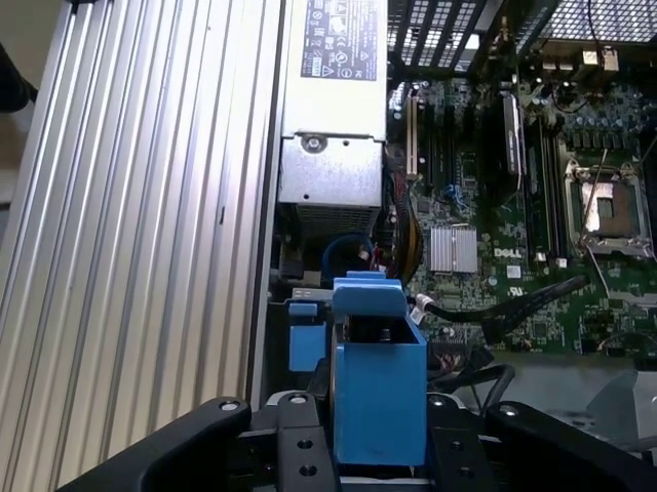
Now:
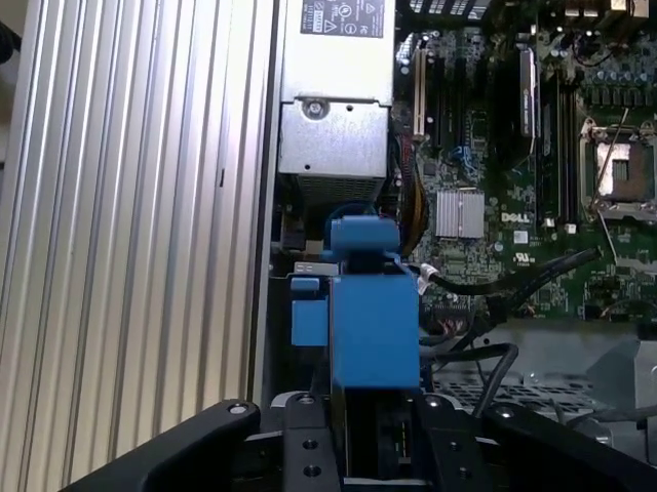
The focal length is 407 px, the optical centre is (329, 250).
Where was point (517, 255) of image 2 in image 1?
[512, 290]
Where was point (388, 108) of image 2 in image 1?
[382, 143]
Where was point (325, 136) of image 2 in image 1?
[323, 169]
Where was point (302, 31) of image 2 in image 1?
[302, 75]
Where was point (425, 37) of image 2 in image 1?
[416, 86]
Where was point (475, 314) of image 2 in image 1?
[472, 348]
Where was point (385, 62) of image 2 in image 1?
[378, 101]
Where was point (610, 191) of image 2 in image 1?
[597, 227]
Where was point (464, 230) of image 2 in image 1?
[458, 264]
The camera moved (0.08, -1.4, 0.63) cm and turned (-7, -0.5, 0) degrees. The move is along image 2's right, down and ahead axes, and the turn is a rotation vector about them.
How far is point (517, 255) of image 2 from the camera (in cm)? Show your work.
In image 1: (512, 290)
Lens distortion: small
With the camera's turn undone = (512, 290) rotated by (7, 0.5, 0) degrees = (515, 240)
Shift in y = 240 − 255 = -15 px
Pixels from centre = 240 − 250 = -10 px
Depth = (focal length × move down − pixels from centre × move ahead) / shift = (407 × (-1.4) − (-10) × 0.63) / (-15) = (-569.8 − (-6.3)) / (-15) = -563.5 / (-15) = 37.6 cm
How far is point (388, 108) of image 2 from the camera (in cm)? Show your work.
In image 1: (382, 143)
Lens distortion: small
With the camera's turn undone = (382, 143) rotated by (7, 0.5, 0) degrees = (388, 88)
Shift in y = 88 − 108 = -20 px
Pixels from centre = 88 − 250 = -162 px
Depth = (focal length × move down − pixels from centre × move ahead) / shift = (407 × (-1.4) − (-162) × 0.63) / (-20) = (-569.8 − (-102.06)) / (-20) = -467.74 / (-20) = 23.4 cm
